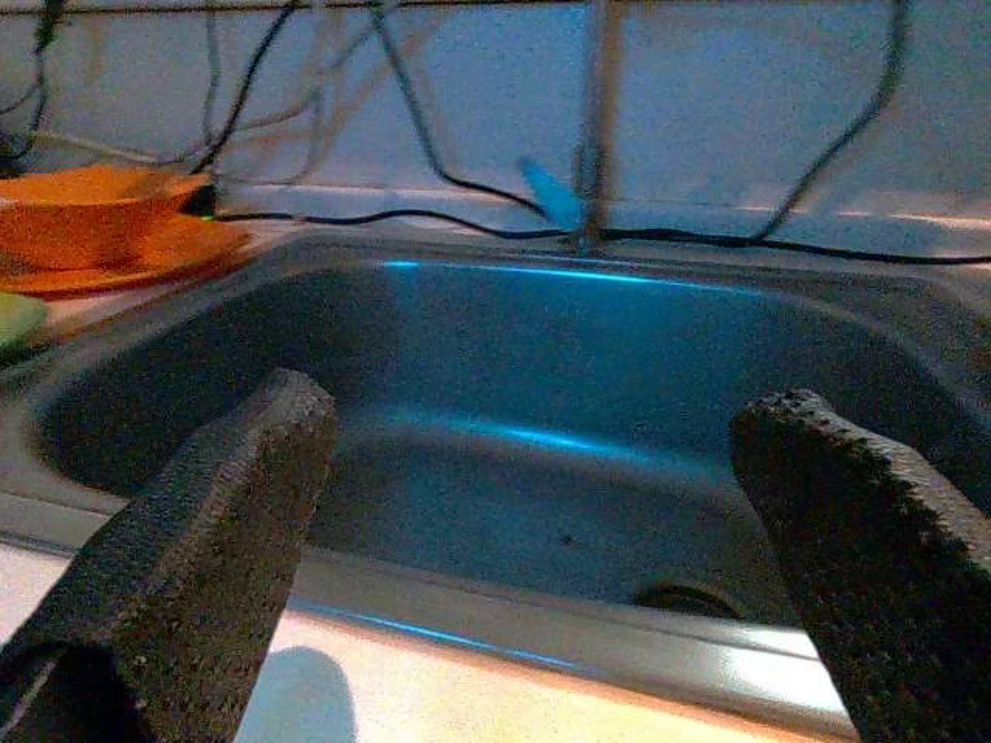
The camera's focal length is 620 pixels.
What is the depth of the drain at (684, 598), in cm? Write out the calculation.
Actual size: about 5.7 cm
Edge pixels: (641, 592), (729, 606)
Apparent size = sqrt((729 - 641)^2 + (606 - 592)^2) = 89 px
Depth = focal length * actual size / apparent size = 620 * 5.7 / 89 = 39.7 cm
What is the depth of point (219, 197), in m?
0.642
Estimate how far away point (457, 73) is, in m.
0.531
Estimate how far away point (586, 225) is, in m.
0.512
